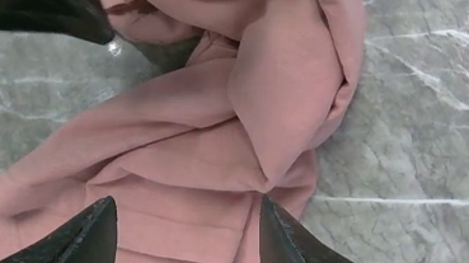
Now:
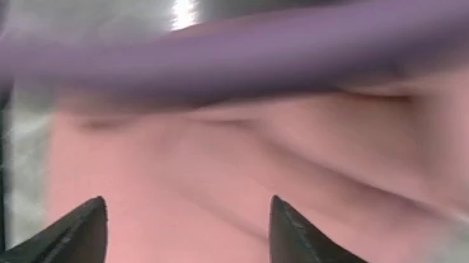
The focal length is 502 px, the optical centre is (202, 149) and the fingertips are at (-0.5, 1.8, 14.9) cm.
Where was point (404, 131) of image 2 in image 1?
[238, 142]
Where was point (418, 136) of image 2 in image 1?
[248, 141]
